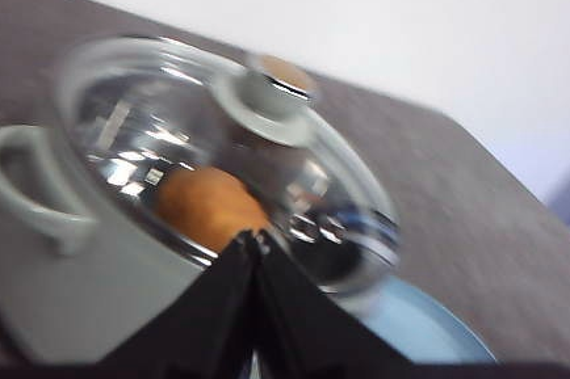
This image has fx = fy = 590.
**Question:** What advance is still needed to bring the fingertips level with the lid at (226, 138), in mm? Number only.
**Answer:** 226

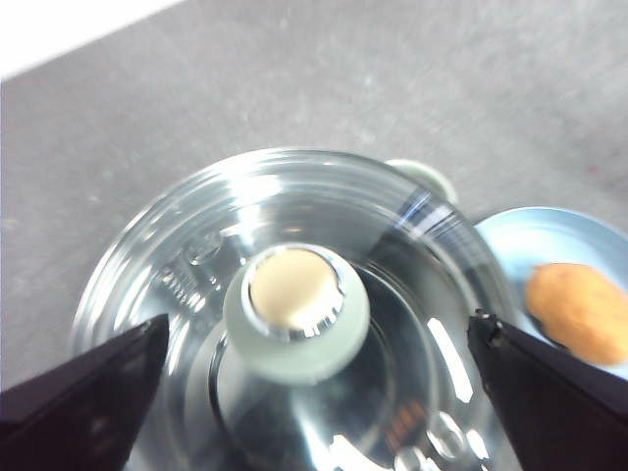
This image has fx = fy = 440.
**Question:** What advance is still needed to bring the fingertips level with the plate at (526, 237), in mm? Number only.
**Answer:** 286

